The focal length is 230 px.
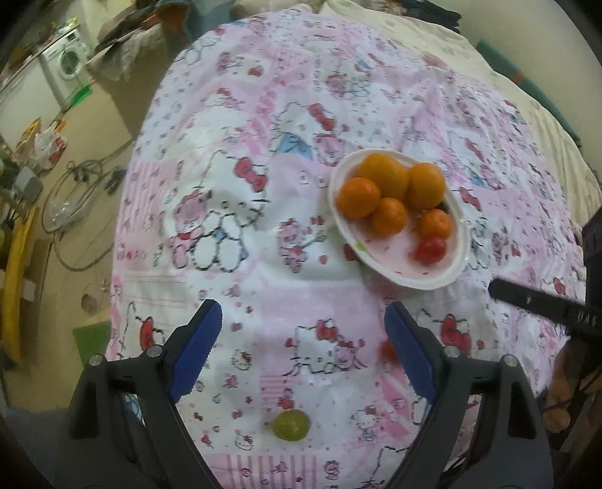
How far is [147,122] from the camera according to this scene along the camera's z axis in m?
0.244

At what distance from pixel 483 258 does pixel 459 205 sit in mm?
84

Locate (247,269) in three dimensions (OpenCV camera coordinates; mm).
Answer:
(-51, 26, 209)

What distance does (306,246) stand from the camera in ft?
0.750

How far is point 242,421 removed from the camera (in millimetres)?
152

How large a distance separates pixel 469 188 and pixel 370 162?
0.201 m

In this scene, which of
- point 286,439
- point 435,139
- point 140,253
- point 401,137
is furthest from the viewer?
point 435,139

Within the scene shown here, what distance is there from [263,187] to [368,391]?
236 mm

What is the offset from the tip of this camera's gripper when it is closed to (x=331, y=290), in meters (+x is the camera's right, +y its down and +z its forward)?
(0.028, 0.013, 0.089)

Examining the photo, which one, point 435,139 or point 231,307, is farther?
point 435,139

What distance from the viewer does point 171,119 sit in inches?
10.63

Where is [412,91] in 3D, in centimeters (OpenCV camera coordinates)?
(23.3, -31.6, 37.4)

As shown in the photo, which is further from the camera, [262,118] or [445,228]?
[262,118]

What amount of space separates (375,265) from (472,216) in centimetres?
20.1

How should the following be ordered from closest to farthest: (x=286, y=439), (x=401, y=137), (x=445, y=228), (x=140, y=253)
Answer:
(x=286, y=439) < (x=140, y=253) < (x=445, y=228) < (x=401, y=137)

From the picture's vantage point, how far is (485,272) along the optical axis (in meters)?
0.243

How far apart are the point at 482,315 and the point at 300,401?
23.7cm

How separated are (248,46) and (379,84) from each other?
0.272 m

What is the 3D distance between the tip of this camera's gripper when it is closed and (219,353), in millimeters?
102

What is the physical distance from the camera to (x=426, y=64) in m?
0.501

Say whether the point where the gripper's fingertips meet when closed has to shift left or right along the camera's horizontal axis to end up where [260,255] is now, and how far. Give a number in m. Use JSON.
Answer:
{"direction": "left", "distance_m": 0.039}

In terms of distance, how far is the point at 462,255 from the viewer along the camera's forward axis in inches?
9.34

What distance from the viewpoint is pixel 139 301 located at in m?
0.198

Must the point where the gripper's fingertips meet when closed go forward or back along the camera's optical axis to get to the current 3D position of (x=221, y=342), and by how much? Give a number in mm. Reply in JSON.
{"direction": "forward", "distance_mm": 46}

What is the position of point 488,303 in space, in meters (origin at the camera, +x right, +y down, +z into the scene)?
(0.239, 0.080, 0.220)

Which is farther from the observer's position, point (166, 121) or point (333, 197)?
point (166, 121)

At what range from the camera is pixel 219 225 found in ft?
0.719
